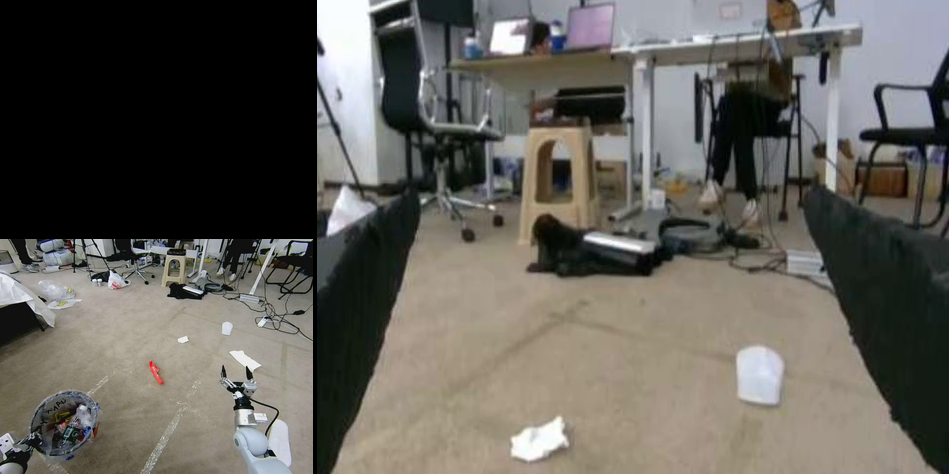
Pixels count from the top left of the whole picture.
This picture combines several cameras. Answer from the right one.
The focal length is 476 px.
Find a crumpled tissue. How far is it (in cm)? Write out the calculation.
Pixel: (540, 442)
Opposite edges: (510, 452), (566, 432)
Size in pixels = √((566 - 510)² + (452 - 432)²) = 59 px
True size ≈ 10.9 cm
Distance = focal length · true size / size in pixels = 476 · 10.9 / 59 = 87.9 cm
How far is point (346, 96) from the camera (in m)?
4.167
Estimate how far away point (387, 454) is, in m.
0.884
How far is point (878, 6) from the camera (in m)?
3.723
